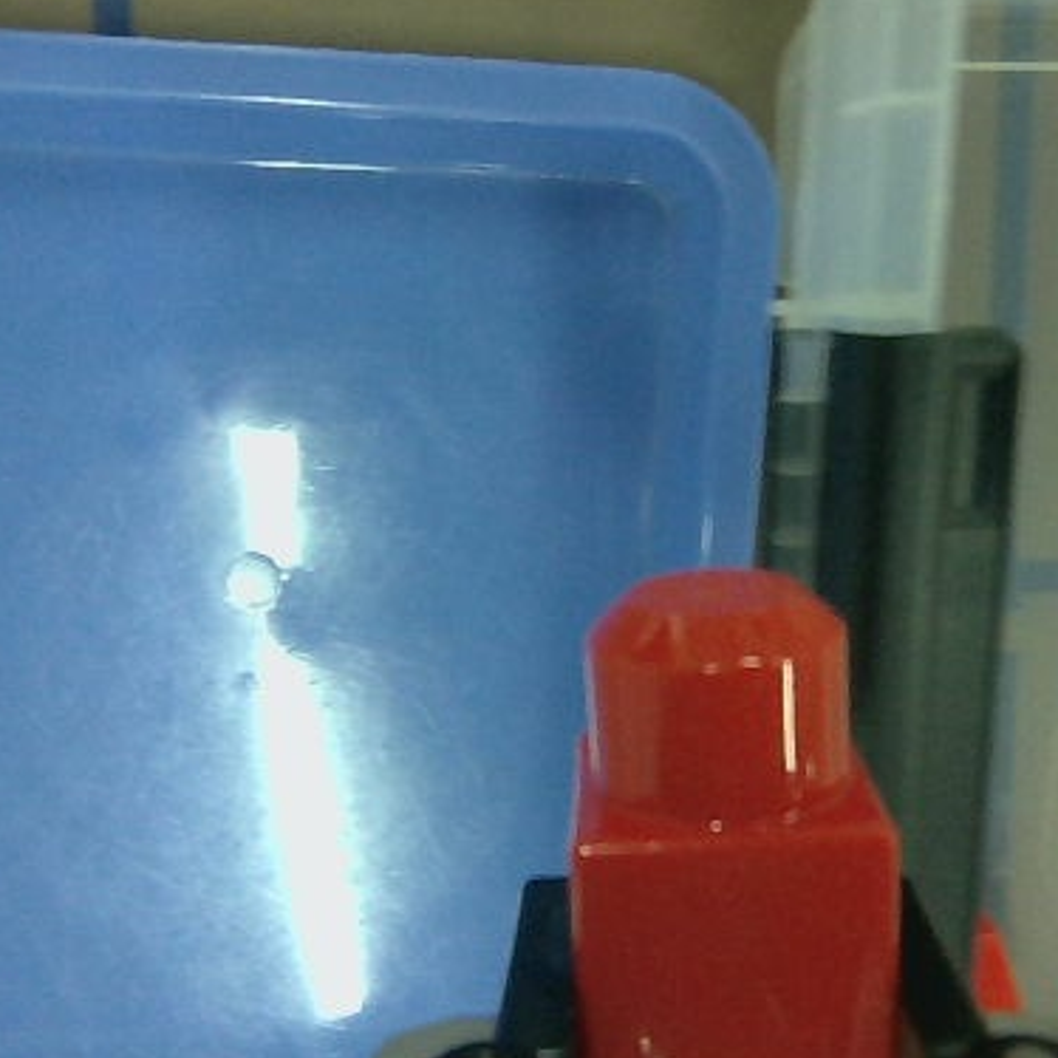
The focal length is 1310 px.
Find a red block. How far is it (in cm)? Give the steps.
Location: (736, 841)
Edge pixels: (575, 865), (898, 865)
Apparent span = 898 - 575 = 323 px
Real span ≈ 3.0 cm
Distance from the camera = focal length · real span / apparent span = 1310 · 3.0 / 323 = 12.2 cm
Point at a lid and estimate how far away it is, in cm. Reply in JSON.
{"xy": [202, 422], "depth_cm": 34.7}
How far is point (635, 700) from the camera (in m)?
0.128
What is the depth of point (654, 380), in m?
0.356
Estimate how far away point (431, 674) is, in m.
0.363
